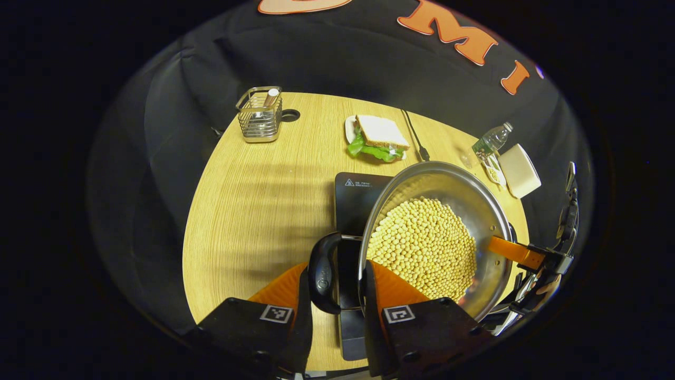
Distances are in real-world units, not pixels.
The Euclidean distance from the spot at pixel column 347, row 246 to the spot at pixel column 380, row 182 measures 5 inches.
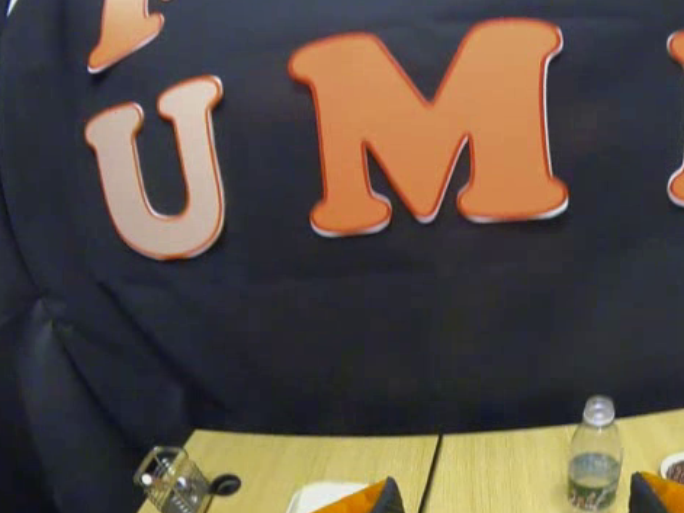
The Euclidean distance from the spot at pixel column 609, row 25 to the spot at pixel column 658, row 346 measures 20 inches.
